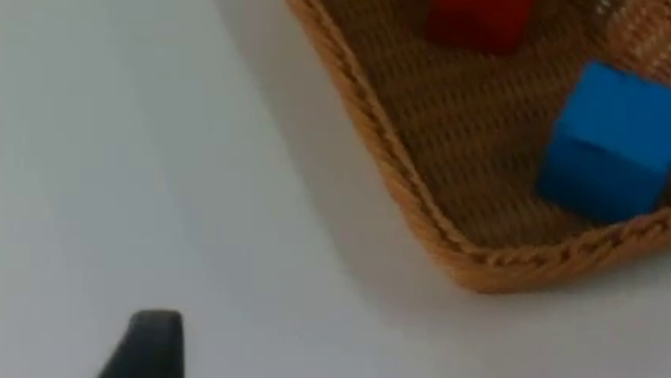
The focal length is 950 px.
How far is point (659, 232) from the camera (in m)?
0.386
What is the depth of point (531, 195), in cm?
45.9
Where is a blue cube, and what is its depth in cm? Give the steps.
Pixel: (623, 126)
Endpoints: (585, 215), (641, 80)
Apparent size = sqrt((641 - 585)**2 + (215 - 80)**2) = 146 px
Actual size ~ 6.6 cm
Depth = focal length * actual size / apparent size = 950 * 6.6 / 146 = 42.9 cm
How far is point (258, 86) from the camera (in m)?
0.522
